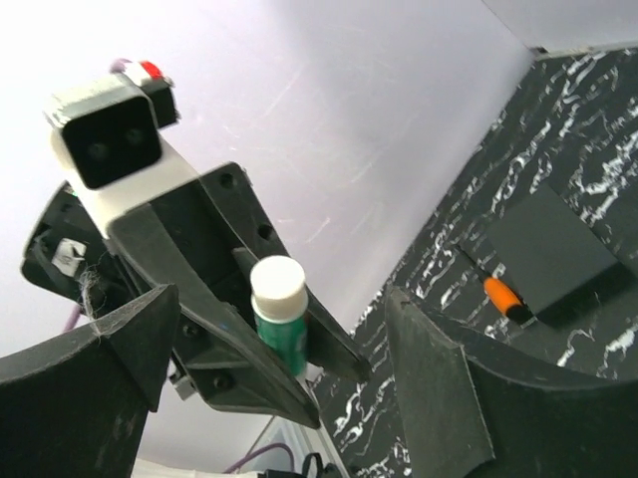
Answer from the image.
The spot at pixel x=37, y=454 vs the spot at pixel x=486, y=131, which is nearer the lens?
spot at pixel x=37, y=454

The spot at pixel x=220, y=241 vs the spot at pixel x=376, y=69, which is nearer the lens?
spot at pixel x=220, y=241

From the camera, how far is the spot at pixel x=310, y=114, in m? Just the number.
0.702

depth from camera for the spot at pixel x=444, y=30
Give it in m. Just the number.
0.733

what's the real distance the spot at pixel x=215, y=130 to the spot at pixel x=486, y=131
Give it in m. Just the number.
0.461

